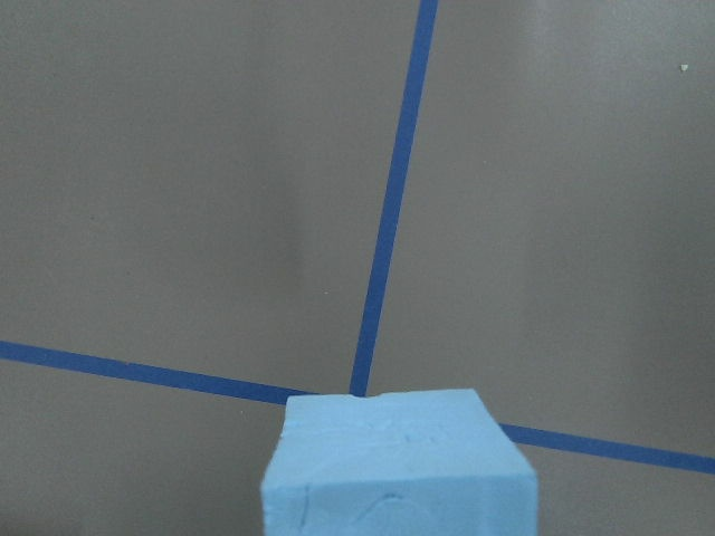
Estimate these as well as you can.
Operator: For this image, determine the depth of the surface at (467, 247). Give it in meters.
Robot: approximately 0.302 m
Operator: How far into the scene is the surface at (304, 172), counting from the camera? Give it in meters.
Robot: approximately 0.294 m
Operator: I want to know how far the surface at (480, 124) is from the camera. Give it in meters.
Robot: approximately 0.299 m
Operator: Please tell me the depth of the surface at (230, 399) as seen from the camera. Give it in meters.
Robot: approximately 0.298 m
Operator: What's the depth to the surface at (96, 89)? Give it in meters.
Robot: approximately 0.287 m
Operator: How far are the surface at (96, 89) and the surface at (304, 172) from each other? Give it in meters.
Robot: approximately 0.123 m
